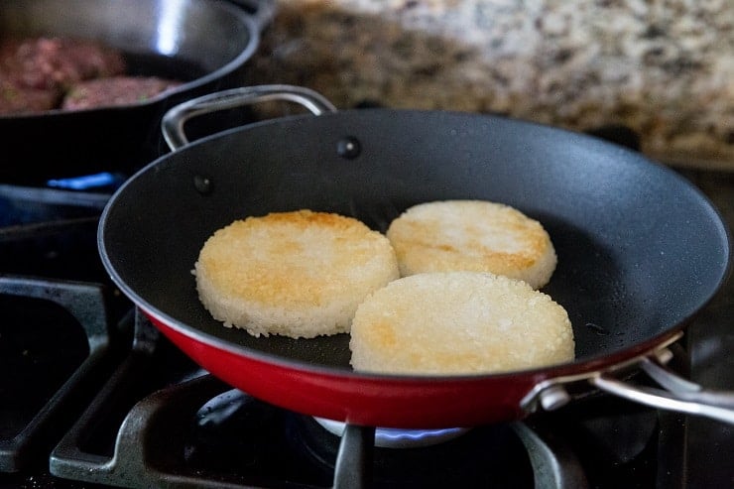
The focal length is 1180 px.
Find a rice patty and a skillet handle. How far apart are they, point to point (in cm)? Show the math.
Rice patty: at (458, 325), depth: about 55.5 cm
Skillet handle: at (236, 101), depth: about 65.6 cm
Difference in the image plane: about 16.5 cm
Depth difference = 65.6 - 55.5 = 10.1 cm
Straight-line distance = sqrt(difference in the image plane^2 + depth difference^2) = sqrt(16.5^2 + 10.1^2) = 19.3 cm
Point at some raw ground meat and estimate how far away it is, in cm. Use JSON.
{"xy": [115, 91], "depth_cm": 76.7}
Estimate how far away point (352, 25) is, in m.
0.799
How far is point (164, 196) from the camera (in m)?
0.631
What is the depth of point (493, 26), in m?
0.771
